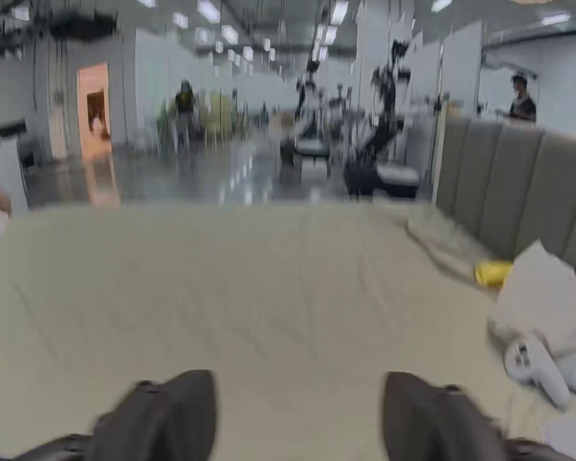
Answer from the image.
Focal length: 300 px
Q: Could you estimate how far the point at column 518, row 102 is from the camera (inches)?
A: I'd say 113.1 in.
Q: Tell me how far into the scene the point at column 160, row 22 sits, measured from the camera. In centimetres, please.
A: 541.9 cm from the camera.
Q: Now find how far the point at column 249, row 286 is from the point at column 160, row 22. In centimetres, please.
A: 757.1 cm or so.
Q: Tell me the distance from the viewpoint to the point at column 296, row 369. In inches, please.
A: Close to 14.8 in.
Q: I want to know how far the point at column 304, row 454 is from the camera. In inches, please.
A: That's 10.2 in.
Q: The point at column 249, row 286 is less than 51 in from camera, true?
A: yes
